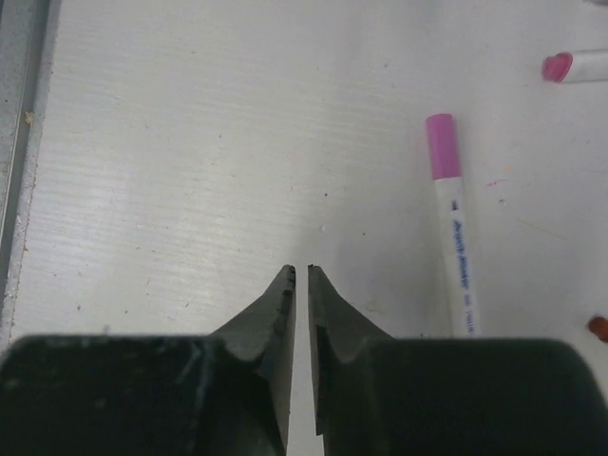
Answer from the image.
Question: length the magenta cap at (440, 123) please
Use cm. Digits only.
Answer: 3.1

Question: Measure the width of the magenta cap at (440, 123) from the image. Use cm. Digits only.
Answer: 1.3

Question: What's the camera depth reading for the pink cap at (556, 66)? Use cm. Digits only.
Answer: 16.7

